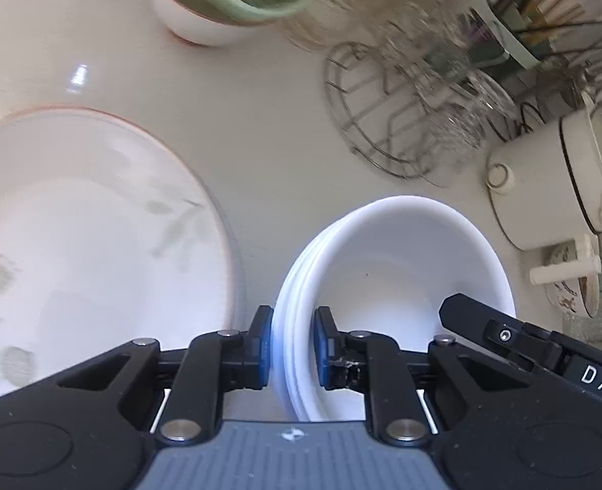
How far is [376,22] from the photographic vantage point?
12.90 inches

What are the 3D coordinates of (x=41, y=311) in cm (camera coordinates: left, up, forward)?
(14.9, -4.0, 18.2)

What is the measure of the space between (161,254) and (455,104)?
27.9 centimetres

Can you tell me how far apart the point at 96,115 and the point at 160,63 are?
0.369 feet

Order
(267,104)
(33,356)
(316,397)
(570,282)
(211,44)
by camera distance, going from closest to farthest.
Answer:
1. (316,397)
2. (33,356)
3. (211,44)
4. (267,104)
5. (570,282)

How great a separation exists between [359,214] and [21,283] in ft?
0.603

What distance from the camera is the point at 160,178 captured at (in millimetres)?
207

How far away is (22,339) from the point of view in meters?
0.167

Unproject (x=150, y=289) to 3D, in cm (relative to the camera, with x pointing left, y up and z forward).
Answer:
(9.1, -2.7, 22.0)

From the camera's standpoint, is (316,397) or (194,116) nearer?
(316,397)

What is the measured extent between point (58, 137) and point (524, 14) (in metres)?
0.510

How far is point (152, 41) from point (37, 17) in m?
0.106

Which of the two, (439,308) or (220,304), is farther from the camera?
(220,304)

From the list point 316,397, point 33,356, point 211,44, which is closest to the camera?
point 316,397

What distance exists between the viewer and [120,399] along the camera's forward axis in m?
0.065

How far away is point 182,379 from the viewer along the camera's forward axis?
7.7cm

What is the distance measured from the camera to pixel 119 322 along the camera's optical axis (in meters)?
0.212

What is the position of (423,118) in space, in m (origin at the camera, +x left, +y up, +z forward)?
(-0.150, 0.153, 0.434)

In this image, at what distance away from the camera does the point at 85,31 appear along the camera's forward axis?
0.234m

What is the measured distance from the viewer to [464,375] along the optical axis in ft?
0.255

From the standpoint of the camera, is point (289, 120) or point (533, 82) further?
point (533, 82)

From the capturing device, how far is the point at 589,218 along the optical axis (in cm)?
38.4

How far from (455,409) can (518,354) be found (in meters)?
0.088
